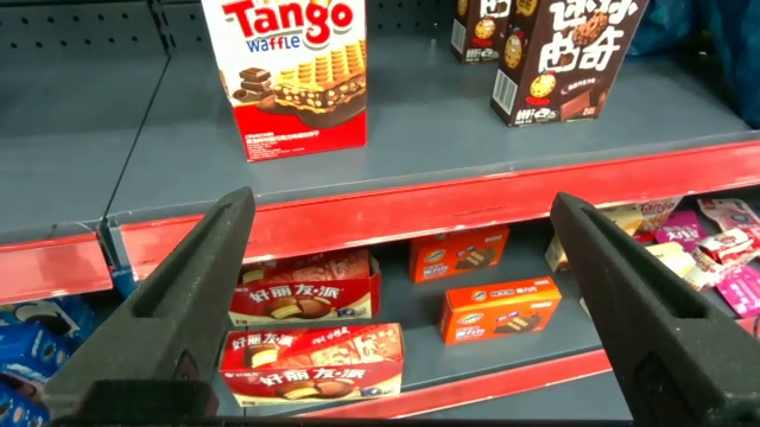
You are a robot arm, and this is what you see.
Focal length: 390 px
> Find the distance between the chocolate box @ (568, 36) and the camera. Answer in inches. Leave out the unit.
11.3
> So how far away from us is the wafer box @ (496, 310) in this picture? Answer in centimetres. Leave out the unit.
56.7
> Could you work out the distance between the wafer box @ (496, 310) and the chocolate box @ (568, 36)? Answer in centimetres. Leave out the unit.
39.5
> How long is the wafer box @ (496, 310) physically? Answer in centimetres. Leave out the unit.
17.7
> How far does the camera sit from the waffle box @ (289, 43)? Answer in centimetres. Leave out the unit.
26.7
